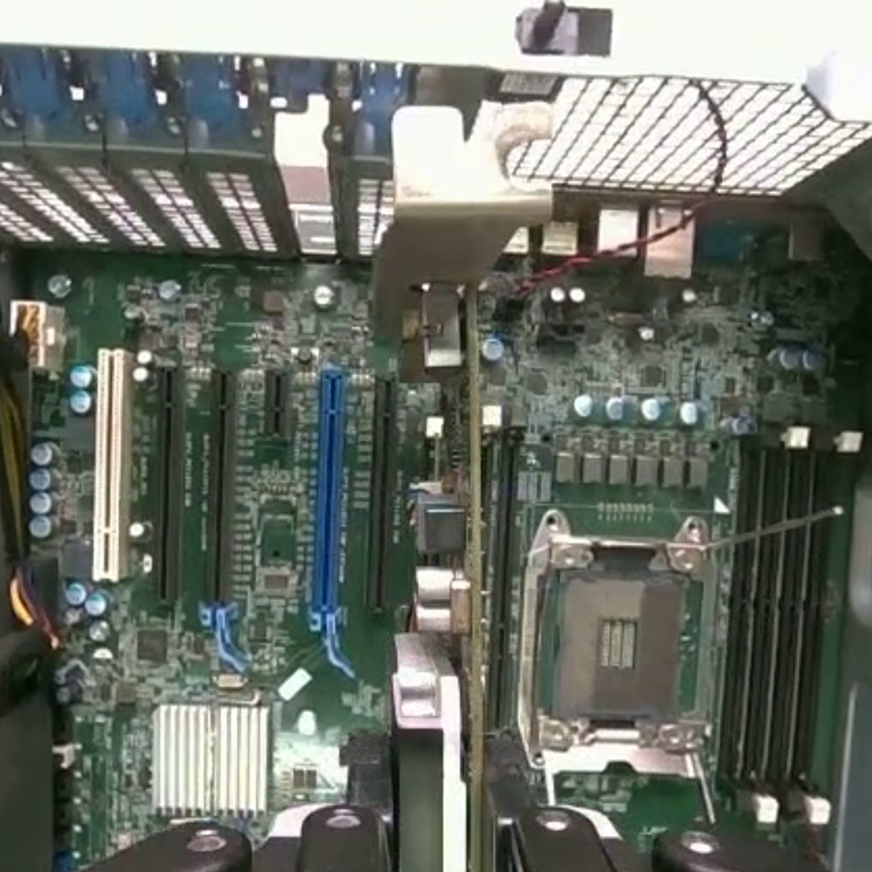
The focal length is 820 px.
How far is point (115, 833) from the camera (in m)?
0.321
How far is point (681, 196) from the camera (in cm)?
27.9
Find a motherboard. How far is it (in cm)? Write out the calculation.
Pixel: (248, 510)
Edges: (56, 565), (844, 530)
Span in pixels = √((844 - 56)² + (565 - 530)²) = 789 px
Physical span ≈ 30.7 cm
Distance = focal length × physical span / span in pixels = 820 × 30.7 / 789 = 31.9 cm
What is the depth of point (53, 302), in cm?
30.9
